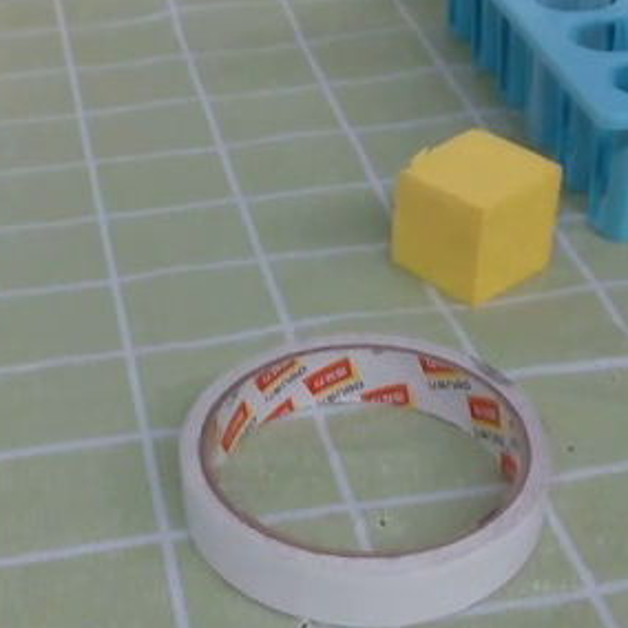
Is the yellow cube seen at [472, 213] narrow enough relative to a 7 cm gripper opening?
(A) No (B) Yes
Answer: B
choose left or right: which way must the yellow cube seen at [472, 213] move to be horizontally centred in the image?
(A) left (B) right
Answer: A
